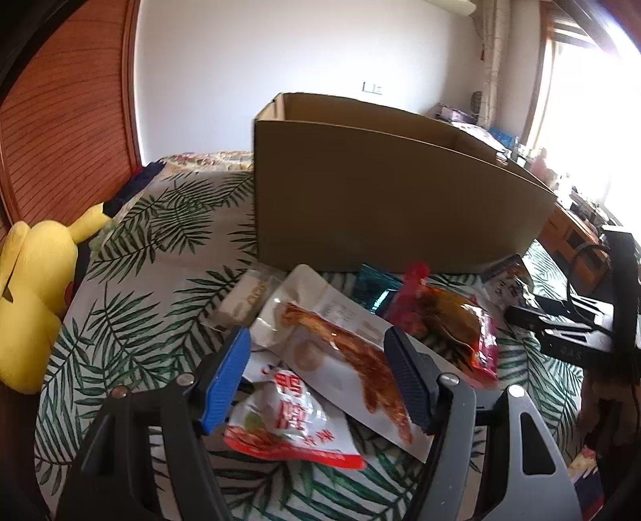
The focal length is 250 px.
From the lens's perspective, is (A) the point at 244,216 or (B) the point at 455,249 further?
(A) the point at 244,216

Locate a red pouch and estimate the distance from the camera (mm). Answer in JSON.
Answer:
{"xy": [449, 325], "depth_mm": 150}

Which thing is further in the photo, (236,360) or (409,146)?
(409,146)

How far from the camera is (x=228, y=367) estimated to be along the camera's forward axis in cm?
8.4

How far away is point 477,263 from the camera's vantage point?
220mm

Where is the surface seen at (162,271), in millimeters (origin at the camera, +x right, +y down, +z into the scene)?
(-136, 5, 184)

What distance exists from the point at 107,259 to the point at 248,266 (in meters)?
0.16

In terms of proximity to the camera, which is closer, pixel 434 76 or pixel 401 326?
pixel 401 326

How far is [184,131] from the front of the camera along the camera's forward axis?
153.9 centimetres

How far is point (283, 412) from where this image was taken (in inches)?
4.17

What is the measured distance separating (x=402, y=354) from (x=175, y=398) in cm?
8.5

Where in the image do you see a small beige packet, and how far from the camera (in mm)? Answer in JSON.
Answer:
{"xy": [248, 299], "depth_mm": 162}

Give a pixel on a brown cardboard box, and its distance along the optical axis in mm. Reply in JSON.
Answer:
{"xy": [385, 200], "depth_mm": 159}

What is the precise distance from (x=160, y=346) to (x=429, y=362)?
16.0cm

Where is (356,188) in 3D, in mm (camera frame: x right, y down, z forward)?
(24, -50, 151)

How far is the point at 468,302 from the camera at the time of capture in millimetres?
160

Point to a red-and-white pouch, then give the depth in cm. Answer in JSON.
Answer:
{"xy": [289, 421], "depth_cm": 10.4}

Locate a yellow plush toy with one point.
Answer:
(32, 289)

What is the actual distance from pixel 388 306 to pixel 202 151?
81.48 inches

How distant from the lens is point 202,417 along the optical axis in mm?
58

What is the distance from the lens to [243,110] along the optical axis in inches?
60.63

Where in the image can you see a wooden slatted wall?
[60,132]

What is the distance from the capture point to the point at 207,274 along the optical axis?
0.624ft
